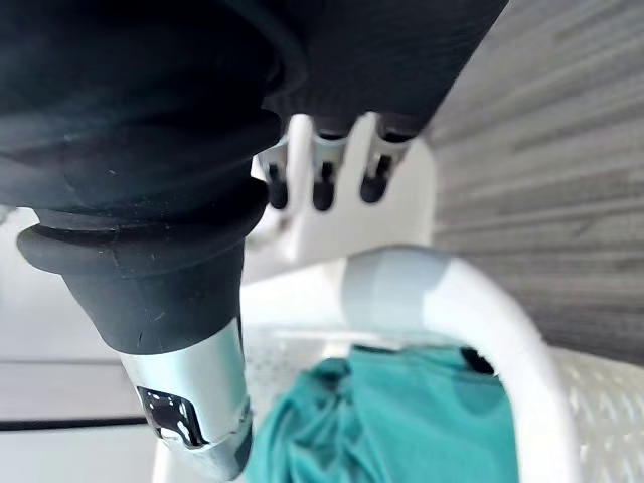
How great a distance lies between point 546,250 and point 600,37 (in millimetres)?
372

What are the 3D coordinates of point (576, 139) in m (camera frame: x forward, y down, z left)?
(0.518, -0.196, -0.452)

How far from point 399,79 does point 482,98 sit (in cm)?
80.4

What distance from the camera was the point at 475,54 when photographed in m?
0.730

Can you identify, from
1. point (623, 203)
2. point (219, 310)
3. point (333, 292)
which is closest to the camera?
point (219, 310)

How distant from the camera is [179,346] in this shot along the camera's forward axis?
6.2 cm

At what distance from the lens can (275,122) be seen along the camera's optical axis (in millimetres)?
60

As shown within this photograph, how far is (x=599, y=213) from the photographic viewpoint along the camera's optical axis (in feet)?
1.556

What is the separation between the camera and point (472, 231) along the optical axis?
26.39 inches

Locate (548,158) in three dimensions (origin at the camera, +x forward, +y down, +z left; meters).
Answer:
(0.553, -0.173, -0.430)

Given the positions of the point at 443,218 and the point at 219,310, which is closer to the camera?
the point at 219,310

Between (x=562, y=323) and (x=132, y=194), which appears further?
(x=562, y=323)

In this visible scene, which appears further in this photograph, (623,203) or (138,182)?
(623,203)

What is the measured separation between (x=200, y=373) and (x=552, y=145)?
703mm

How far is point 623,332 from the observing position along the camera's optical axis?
0.428 m

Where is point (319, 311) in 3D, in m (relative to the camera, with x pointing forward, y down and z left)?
(0.169, 0.033, -0.003)

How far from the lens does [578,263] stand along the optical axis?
1.607 ft

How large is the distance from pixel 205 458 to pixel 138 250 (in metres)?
0.054

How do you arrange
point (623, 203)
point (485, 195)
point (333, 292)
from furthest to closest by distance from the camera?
1. point (485, 195)
2. point (623, 203)
3. point (333, 292)

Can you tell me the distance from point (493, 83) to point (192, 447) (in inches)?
33.62

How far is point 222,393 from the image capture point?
7.2 cm

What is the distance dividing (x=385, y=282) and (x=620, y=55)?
2.145ft

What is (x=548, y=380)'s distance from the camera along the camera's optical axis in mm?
105
